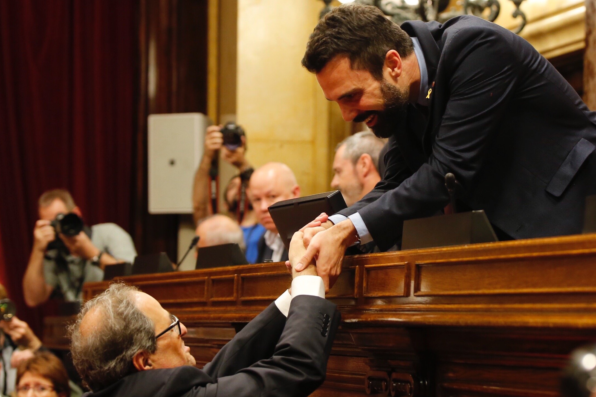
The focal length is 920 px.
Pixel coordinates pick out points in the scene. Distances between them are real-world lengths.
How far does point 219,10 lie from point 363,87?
4.67m

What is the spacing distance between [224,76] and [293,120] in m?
0.68

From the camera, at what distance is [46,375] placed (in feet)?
10.3

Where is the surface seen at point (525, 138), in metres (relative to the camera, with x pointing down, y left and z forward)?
(-0.12, -0.47, 1.91)

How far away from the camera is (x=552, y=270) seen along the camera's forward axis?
1295mm

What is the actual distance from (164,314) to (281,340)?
298mm

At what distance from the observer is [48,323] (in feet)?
14.9

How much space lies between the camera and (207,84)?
6476 mm

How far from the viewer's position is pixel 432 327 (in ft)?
5.15

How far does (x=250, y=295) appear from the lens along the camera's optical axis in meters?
2.13

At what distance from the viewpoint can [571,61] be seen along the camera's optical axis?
200 inches

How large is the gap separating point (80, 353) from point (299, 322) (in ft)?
1.44

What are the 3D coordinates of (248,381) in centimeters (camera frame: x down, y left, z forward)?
(33, 9, 165)

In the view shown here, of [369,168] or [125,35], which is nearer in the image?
[369,168]

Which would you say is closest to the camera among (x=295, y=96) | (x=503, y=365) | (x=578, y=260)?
(x=578, y=260)

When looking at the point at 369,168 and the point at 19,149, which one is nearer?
the point at 369,168

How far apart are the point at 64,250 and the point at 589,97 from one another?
8.26 ft

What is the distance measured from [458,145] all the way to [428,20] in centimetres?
231

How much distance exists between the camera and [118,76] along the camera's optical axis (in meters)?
6.47

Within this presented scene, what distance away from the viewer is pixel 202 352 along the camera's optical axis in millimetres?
2559

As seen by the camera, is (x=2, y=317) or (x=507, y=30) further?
(x=2, y=317)

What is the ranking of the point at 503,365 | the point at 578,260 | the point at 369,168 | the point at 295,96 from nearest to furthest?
1. the point at 578,260
2. the point at 503,365
3. the point at 369,168
4. the point at 295,96

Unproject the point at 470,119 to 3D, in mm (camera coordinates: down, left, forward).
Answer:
(-157, -343, 1837)
